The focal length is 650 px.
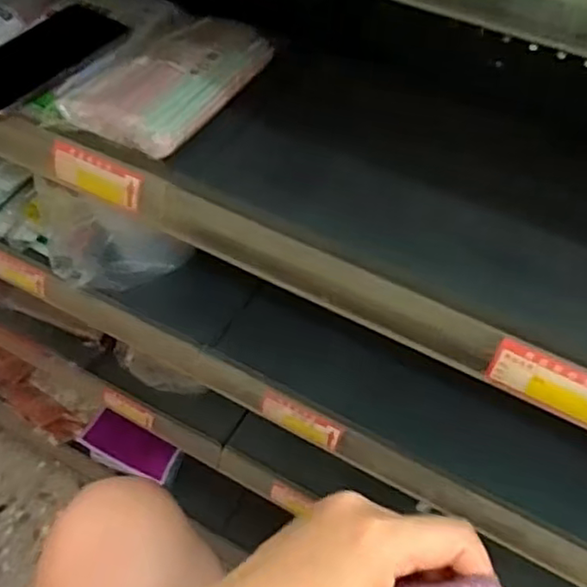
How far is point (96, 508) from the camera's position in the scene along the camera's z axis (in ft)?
1.469

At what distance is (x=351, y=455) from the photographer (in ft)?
2.255

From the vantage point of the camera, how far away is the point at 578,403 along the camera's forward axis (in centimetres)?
44.1

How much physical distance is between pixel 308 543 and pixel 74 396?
1112 mm

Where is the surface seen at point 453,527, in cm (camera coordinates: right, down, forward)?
(7.1, 10.3, 28.4)

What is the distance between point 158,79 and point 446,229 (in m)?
0.273

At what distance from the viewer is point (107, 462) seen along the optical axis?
3.714ft

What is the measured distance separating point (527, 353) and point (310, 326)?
341mm

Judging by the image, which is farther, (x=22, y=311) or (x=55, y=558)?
(x=22, y=311)

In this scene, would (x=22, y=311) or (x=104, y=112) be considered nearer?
(x=104, y=112)

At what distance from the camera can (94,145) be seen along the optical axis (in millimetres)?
552

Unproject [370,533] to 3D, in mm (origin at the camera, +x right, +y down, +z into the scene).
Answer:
(33, 102, 274)

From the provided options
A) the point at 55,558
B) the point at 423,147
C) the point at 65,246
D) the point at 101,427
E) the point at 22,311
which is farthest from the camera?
the point at 101,427

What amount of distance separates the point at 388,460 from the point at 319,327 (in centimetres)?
17.4

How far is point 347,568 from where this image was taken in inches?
10.52

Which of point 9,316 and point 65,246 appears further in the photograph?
point 9,316

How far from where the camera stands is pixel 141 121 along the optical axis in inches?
20.24

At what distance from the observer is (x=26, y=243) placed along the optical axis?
2.691ft

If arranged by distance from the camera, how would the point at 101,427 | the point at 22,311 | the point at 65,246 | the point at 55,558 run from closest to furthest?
the point at 55,558, the point at 65,246, the point at 22,311, the point at 101,427

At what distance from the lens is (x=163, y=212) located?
0.544 m

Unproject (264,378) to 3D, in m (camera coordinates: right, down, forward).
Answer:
(-0.033, 0.095, 0.718)

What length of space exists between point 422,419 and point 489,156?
0.310m

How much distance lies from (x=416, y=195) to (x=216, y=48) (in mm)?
225
